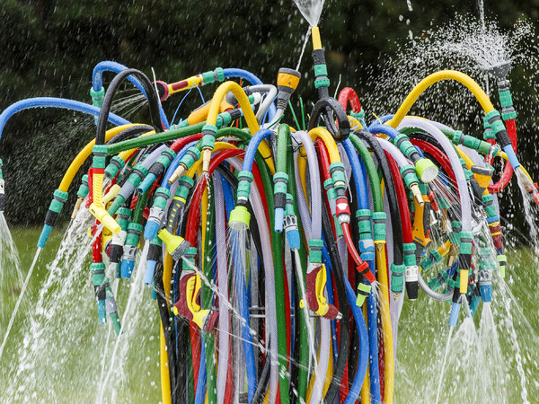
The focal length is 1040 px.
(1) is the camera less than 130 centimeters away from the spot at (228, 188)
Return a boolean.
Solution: false
